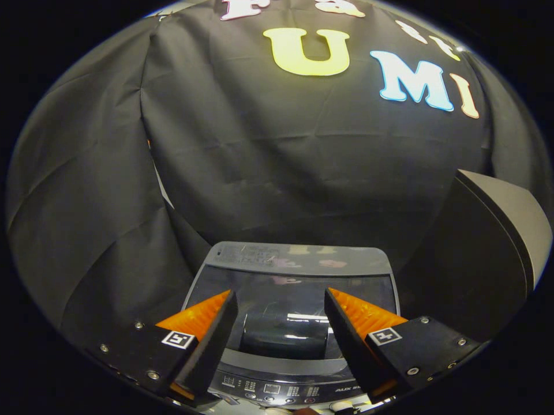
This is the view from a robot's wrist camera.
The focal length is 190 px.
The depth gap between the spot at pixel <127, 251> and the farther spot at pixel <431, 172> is 13.7 cm.
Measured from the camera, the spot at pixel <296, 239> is 83.3 cm away.
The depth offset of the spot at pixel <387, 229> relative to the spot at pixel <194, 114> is 25.9 cm.
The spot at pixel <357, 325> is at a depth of 8.2 cm.
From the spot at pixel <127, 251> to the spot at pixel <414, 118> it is 121.5 cm.
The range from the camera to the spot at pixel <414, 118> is 52.5 cm.
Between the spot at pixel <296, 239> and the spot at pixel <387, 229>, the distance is 44.4 cm.
